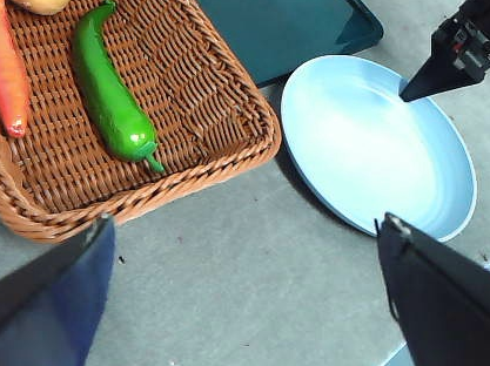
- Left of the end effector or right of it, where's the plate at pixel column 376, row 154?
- right
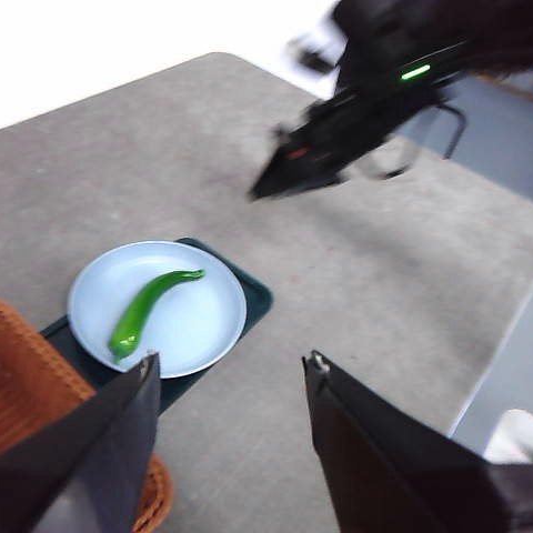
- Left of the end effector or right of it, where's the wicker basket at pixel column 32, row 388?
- left
